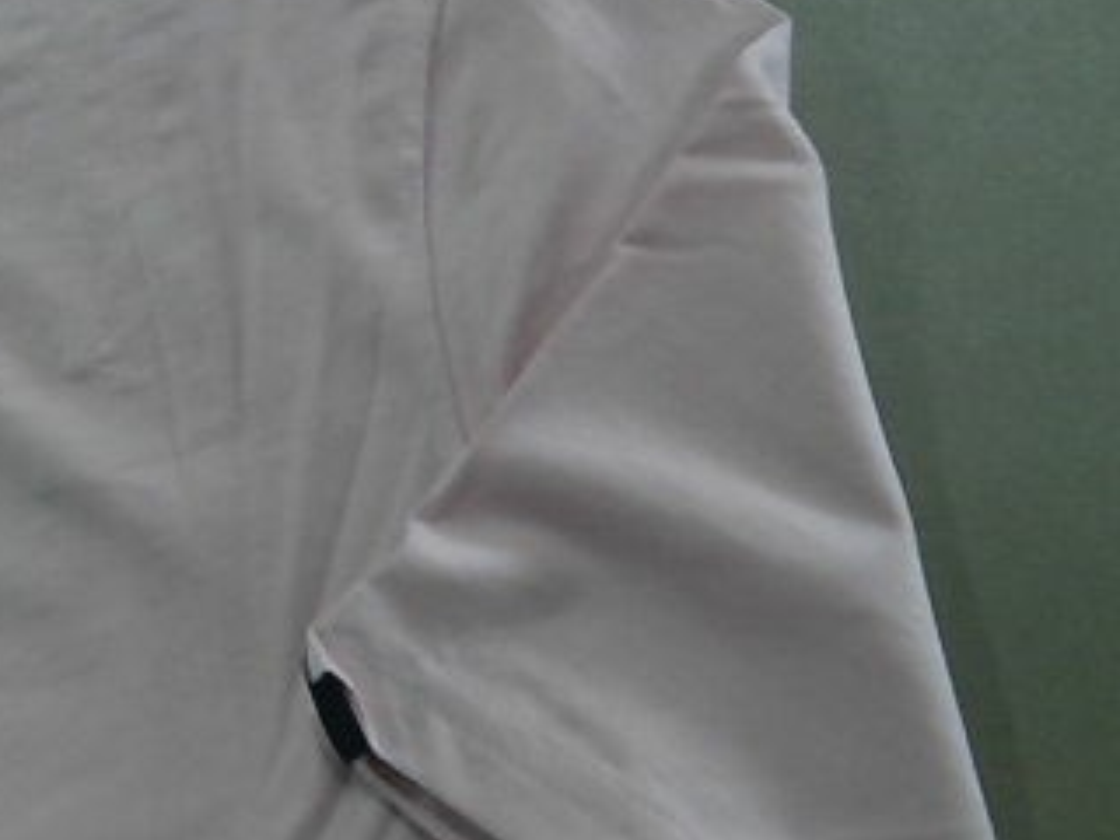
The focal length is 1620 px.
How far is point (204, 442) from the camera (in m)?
0.300
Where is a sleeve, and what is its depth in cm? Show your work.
Position in the image: (638, 666)
Edge pixels: (309, 666), (906, 514)
Size in pixels = sqrt((906 - 309)**2 + (666 - 514)**2) = 616 px
Real size ~ 10.2 cm
Distance from the camera = focal length * real size / size in pixels = 1620 * 10.2 / 616 = 26.8 cm
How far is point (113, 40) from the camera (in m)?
0.325
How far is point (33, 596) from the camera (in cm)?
30.0
